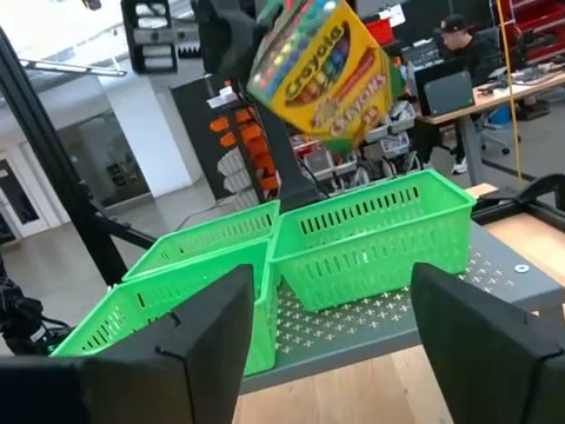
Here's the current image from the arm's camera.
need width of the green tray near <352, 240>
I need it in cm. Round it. 14 cm
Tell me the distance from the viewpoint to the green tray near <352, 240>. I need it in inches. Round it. 11 in
